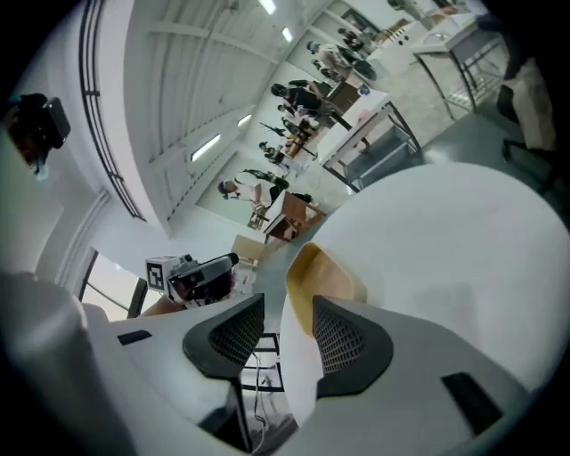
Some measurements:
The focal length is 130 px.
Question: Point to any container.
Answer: [326, 271]

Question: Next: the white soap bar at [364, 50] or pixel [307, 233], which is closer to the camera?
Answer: white soap bar not visible

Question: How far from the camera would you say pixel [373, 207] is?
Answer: 218 millimeters

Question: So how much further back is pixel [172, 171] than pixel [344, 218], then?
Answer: 1898 millimeters

